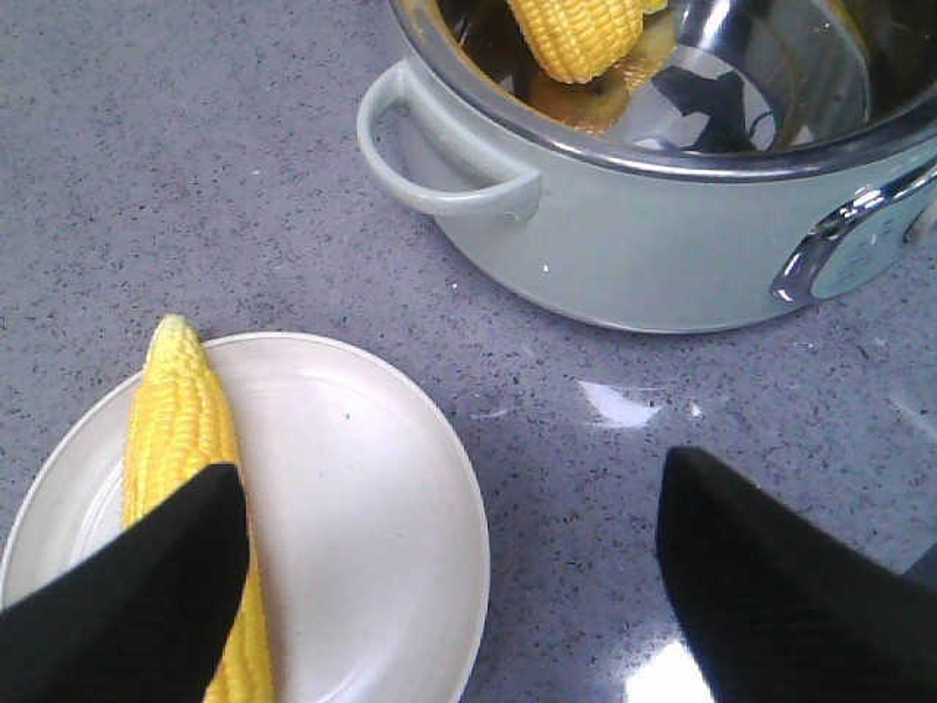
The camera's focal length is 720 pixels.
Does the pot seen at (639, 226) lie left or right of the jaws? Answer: right
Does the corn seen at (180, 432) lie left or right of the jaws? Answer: left
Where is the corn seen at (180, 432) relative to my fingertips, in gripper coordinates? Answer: 0.105 m left; 0.076 m down; 0.155 m forward
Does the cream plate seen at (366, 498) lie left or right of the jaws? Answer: left
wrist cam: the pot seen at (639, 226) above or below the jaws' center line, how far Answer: 0.011 m up
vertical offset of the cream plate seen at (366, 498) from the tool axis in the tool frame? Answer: 0.117 m down
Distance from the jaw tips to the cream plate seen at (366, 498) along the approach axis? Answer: 0.167 m
